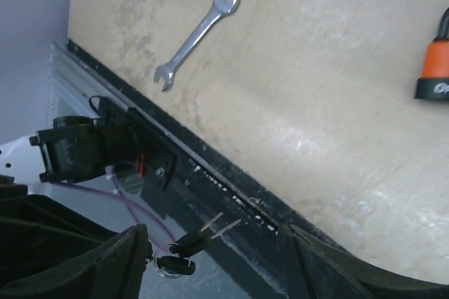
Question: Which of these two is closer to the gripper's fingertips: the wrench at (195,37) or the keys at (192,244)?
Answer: The keys

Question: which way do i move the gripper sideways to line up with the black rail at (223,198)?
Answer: Right

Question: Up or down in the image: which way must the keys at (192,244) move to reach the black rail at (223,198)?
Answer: Up

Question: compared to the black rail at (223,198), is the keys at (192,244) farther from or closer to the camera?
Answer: Closer

